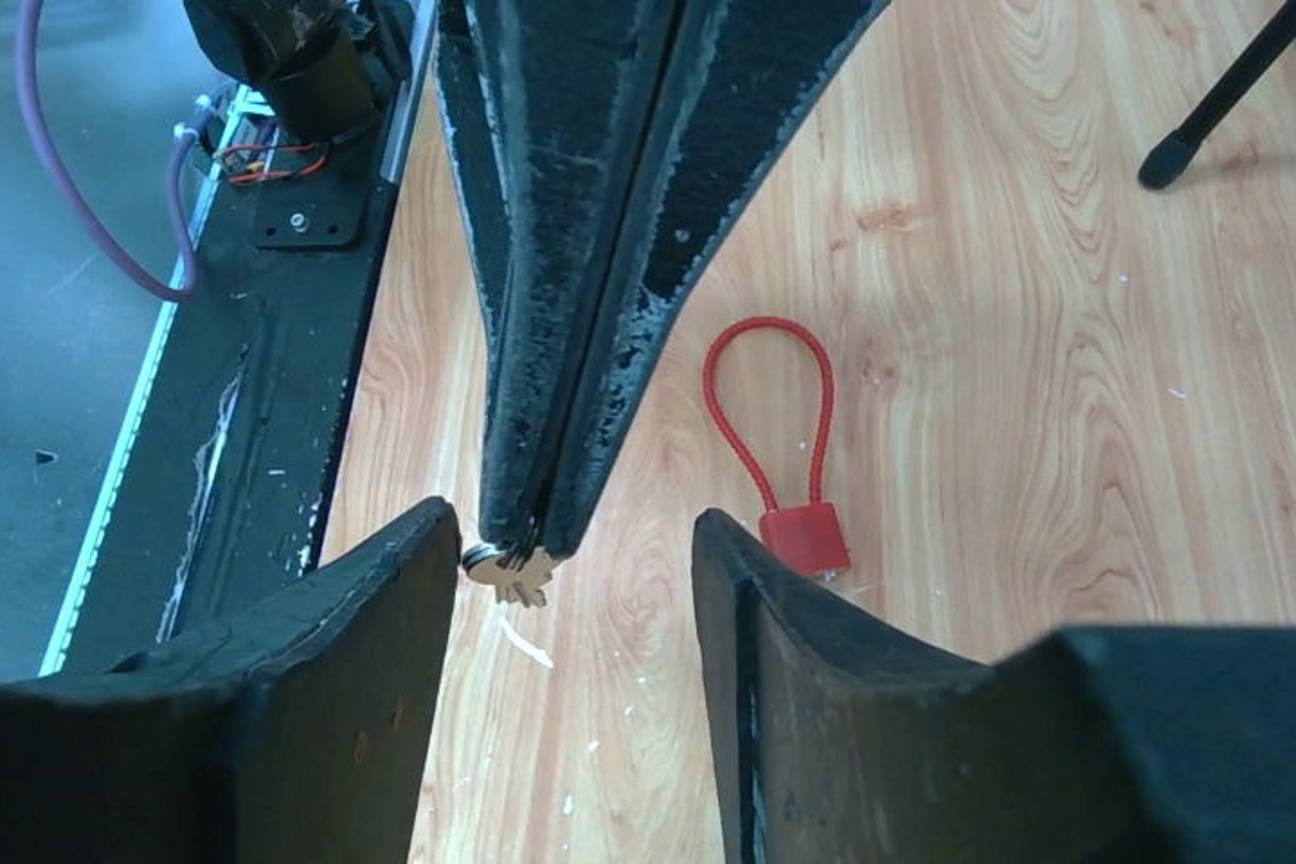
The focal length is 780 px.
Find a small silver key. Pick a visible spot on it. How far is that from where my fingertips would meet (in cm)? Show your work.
Where the fingertips would meet: pixel (571, 521), depth ≈ 14.9 cm
Small silver key: pixel (517, 580), depth ≈ 10.9 cm
Forward = object depth - fingertip depth = 10.9 - 14.9 = -4.0 cm
Right of the fingertips ≈ -0.6 cm
Down from the fingertips ≈ 0.3 cm
Distance = √(forward² + right² + down²) = √((-4.0)² + (-0.6)² + 0.3²) = 4.1 cm
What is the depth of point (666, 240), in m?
0.080
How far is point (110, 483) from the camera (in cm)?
41.9
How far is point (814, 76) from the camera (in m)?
0.073
